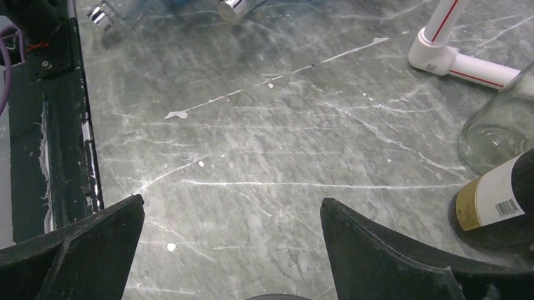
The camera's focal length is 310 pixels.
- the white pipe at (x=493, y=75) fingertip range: 38.0 cm
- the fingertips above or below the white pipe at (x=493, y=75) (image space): below
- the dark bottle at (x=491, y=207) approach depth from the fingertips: 5.6 cm
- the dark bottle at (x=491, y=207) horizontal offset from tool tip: 21.5 cm to the right
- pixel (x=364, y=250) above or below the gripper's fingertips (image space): below
